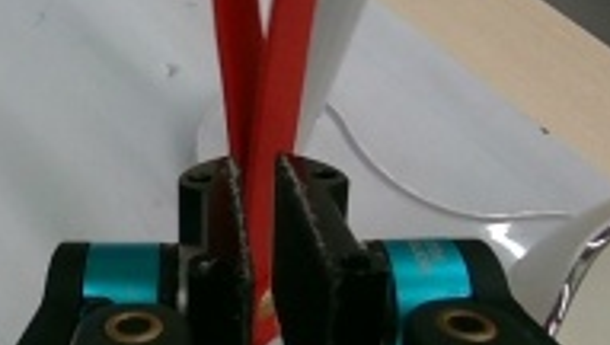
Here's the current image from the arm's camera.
Q: In three-dimensional space, how far apart are the spot at (496, 113) and the spot at (391, 202)?
A: 2.7 in
Q: camera distance: the spot at (576, 202) less than the spot at (605, 231)? (Y/N)
A: N
Q: distance camera the spot at (496, 113)
A: 11.5 in
Q: how far is the spot at (576, 202) from the spot at (407, 4) in real life
A: 4.3 in
